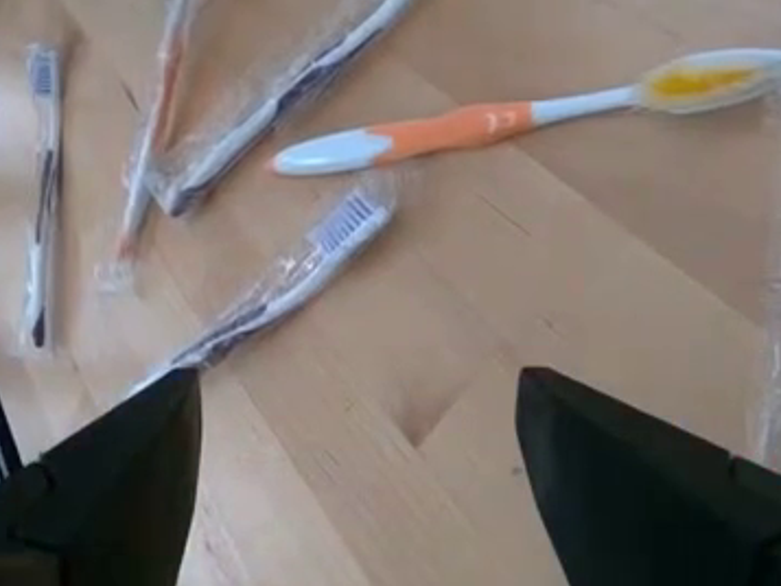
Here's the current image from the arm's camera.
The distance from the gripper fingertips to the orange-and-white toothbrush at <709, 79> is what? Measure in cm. 12.0 centimeters.
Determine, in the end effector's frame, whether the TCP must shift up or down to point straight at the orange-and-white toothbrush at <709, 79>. Up.
